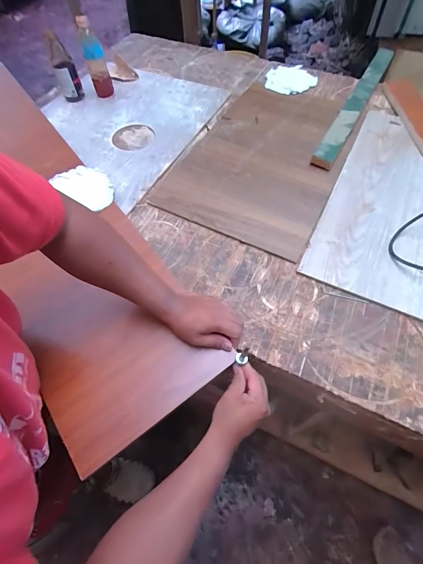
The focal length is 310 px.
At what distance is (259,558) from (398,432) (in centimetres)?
88.6

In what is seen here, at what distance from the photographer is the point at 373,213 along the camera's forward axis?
0.67m

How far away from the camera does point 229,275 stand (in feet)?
2.00

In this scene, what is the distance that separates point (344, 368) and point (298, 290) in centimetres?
15.9

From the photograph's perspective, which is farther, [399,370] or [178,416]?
[178,416]

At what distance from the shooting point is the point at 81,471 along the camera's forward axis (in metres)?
0.43

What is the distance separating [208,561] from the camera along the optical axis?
1.01m

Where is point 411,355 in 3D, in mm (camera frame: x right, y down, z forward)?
(338, 124, 516)

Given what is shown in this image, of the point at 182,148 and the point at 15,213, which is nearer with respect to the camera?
the point at 15,213

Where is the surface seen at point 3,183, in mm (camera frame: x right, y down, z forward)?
(-185, -88, 273)

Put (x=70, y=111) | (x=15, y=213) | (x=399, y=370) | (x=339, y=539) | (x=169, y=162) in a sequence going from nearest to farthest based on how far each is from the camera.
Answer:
1. (x=15, y=213)
2. (x=399, y=370)
3. (x=169, y=162)
4. (x=70, y=111)
5. (x=339, y=539)

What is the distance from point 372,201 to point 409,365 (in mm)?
367

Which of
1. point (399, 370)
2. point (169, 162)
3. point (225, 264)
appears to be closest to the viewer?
point (399, 370)

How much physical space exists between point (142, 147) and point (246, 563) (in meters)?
1.35

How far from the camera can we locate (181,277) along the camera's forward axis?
60.1cm

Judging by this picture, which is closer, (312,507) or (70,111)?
(70,111)

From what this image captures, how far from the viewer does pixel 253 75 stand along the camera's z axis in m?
0.98

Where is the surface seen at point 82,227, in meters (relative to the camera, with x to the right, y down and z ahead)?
(-0.163, -0.069, 0.385)

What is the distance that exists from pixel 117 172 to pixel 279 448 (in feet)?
3.62

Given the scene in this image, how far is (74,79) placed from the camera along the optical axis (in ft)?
2.89

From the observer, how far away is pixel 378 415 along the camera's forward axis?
47.9 cm

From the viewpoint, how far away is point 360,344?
1.738 ft

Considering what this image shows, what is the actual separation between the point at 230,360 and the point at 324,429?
2.043ft
